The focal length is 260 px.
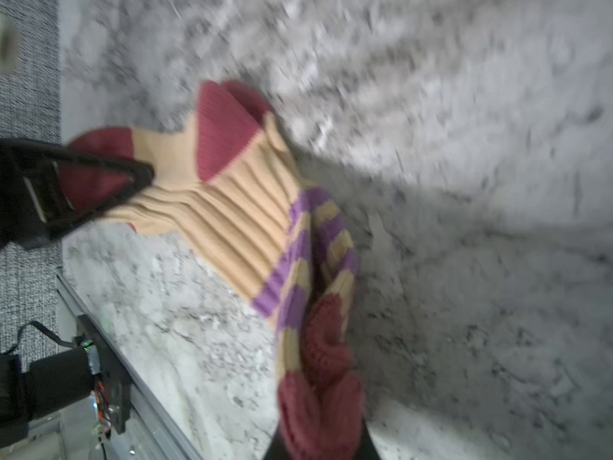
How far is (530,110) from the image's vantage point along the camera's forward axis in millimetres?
76

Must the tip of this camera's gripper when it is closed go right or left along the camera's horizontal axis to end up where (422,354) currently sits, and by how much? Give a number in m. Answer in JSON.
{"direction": "right", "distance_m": 0.040}

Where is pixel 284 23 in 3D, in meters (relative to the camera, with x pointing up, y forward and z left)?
(0.106, 0.139, 0.012)

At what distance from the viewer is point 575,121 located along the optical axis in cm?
7.0

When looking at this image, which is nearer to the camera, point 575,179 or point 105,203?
point 575,179

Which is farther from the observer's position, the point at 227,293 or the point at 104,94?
the point at 104,94

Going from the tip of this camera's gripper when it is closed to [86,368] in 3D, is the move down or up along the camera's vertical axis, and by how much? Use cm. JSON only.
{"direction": "down", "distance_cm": 12.1}

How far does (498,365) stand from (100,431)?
19.23 inches

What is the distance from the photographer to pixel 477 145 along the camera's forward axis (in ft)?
0.281

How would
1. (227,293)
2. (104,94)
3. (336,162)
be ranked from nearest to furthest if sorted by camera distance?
1. (336,162)
2. (227,293)
3. (104,94)

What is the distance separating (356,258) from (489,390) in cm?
6.5

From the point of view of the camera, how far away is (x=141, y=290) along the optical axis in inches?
11.07

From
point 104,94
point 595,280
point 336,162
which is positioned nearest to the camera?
point 595,280

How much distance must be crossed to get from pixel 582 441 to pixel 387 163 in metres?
0.102

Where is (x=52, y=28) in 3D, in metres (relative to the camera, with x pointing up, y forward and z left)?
(0.351, 0.500, 0.473)

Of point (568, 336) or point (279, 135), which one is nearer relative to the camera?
point (568, 336)

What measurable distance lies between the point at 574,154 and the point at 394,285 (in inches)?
2.73

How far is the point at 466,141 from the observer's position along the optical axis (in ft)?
0.287

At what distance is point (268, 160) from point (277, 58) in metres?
0.055

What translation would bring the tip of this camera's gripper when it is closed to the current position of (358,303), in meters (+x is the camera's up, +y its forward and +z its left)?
(0.017, 0.022, -0.018)

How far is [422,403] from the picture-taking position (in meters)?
0.101

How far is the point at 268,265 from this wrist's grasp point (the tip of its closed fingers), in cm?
6.2

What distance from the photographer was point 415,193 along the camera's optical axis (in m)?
0.100

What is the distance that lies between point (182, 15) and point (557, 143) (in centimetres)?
25.8

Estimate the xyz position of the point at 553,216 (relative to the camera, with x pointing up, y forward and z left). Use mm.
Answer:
(4, 74, -76)

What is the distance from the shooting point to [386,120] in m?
0.106

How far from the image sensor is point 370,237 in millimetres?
113
